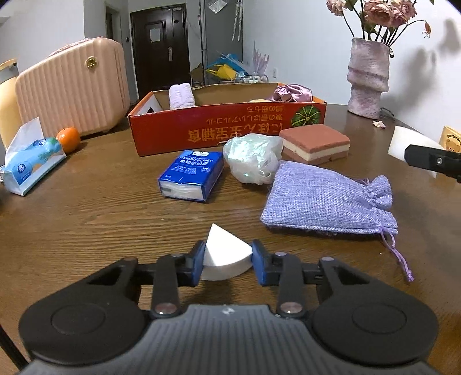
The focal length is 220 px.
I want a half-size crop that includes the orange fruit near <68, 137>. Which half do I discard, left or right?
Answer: Right
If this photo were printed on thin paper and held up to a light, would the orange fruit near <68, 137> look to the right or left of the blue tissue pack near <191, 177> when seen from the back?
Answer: Right
